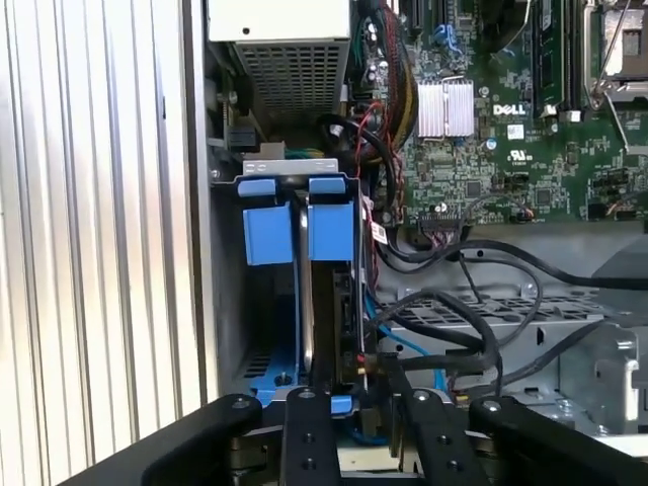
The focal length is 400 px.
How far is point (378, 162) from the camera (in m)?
0.273
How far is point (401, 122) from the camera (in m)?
0.258
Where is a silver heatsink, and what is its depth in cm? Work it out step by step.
Position in the image: (447, 101)
Endpoints: (446, 81), (446, 136)
Apparent size = 136 - 81 = 55 px
Physical size: about 4.3 cm
Depth = focal length * physical size / apparent size = 400 * 4.3 / 55 = 31.3 cm
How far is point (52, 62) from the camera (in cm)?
33.2
